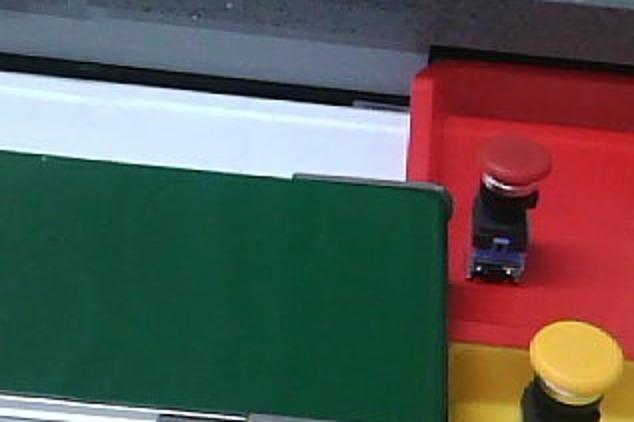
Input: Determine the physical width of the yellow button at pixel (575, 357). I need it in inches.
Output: 1.4
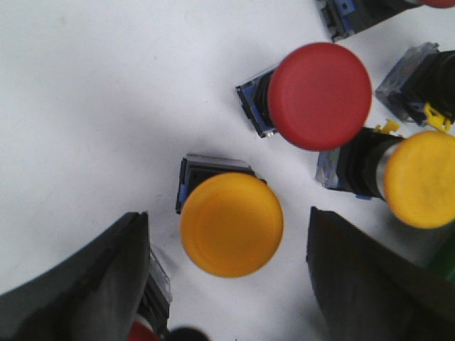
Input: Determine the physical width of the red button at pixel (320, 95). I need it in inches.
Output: 1.5
